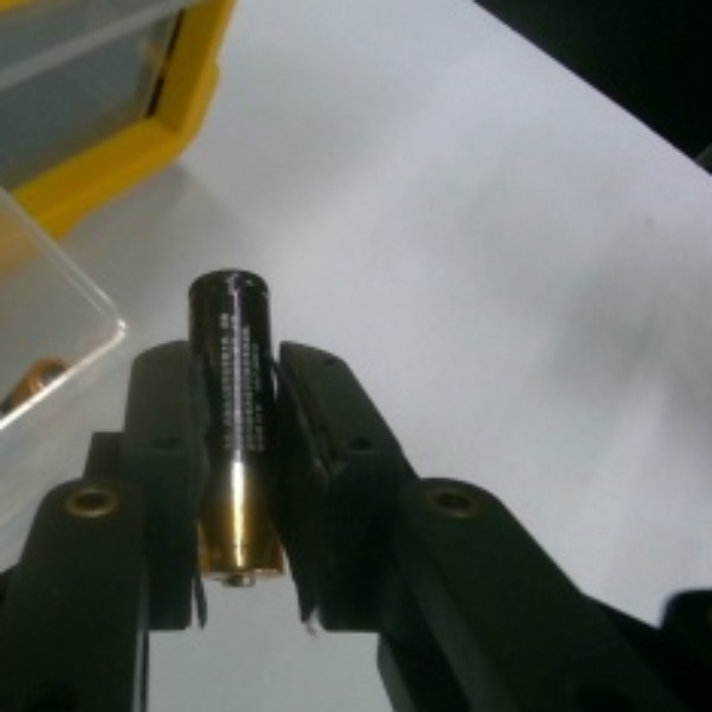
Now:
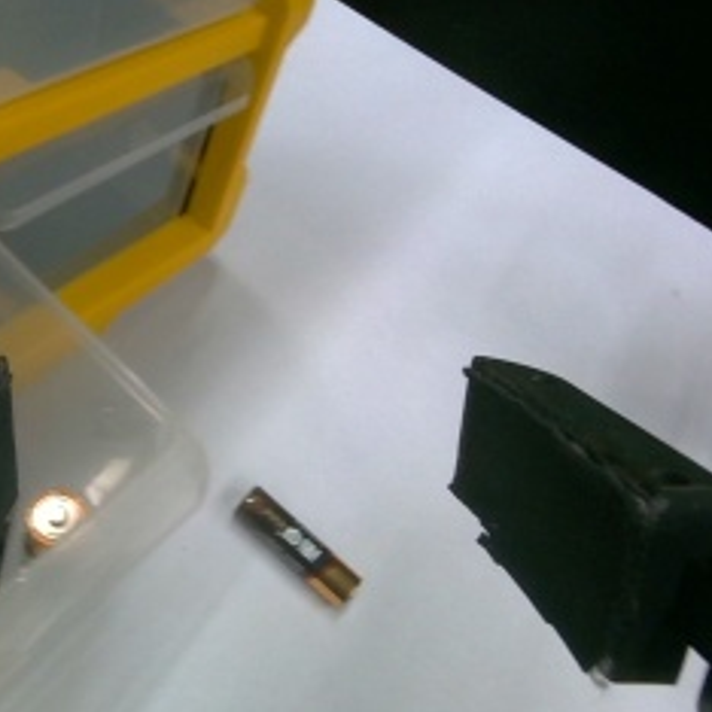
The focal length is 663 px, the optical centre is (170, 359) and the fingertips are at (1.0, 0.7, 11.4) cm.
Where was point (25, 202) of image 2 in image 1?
out of view
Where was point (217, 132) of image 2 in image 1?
[186, 23]
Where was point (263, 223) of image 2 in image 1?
[235, 131]
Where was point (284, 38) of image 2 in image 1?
out of view
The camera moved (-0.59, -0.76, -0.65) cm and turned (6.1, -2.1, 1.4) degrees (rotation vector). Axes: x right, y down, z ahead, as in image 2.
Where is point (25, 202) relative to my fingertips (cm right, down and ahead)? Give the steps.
Match in image 1: out of view, so can't triangulate
Depth ≈ 18.0 cm
Right of the camera = (x - centre x) * depth / focal length = (25 - 170) * 18.0 / 663 = -3.9 cm
Down from the camera = (y - centre y) * depth / focal length = (202 - 359) * 18.0 / 663 = -4.3 cm
Offset = (right, down, depth) - fingertips = (-3.9, -4.3, 18.0) - (1.0, 0.7, 11.4) = (-4.9, -5.0, 6.6) cm
If I closed now, would that point be between the fingertips? no
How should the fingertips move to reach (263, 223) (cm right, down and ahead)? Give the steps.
Match in image 1: (235, 131)
Lens distortion: small
With the camera's turn undone = (235, 131) rotated by (-6.1, 2.1, -1.4) degrees = (253, 205)
Disparity in y = 205 - 223 = -18 px
Pixels from centre = 205 - 359 = -154 px
Depth = (focal length * move down - pixels from centre * move ahead) / disparity = (663 * (-0.76) - (-154) * (-0.65)) / (-18) = (-503.88 - 100.1) / (-18) = -603.98 / (-18) = 33.6 cm
Right of the camera = (x - centre x) * depth / focal length = (263 - 170) * 33.6 / 663 = 4.7 cm
Down from the camera = (y - centre y) * depth / focal length = (223 - 359) * 33.6 / 663 = -6.9 cm
Offset = (right, down, depth) - fingertips = (4.7, -6.9, 33.6) - (1.0, 0.7, 11.4) = (3.7, -7.6, 22.2) cm
If I closed now, would that point be between the fingertips? no
